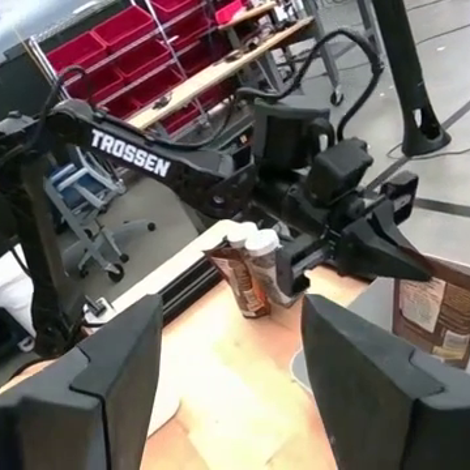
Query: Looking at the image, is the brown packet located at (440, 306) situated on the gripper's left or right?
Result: To grasp the brown packet located at (440, 306), the jaws have to slide right.
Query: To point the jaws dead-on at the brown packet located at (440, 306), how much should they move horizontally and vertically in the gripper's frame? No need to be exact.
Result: To center the brown packet located at (440, 306) on the tool axis, the gripper moves 0.20 metres right and 0.12 metres down.
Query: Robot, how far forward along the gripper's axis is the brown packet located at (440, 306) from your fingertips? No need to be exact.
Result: The axial distance from the jaws to the brown packet located at (440, 306) is 0.22 metres.
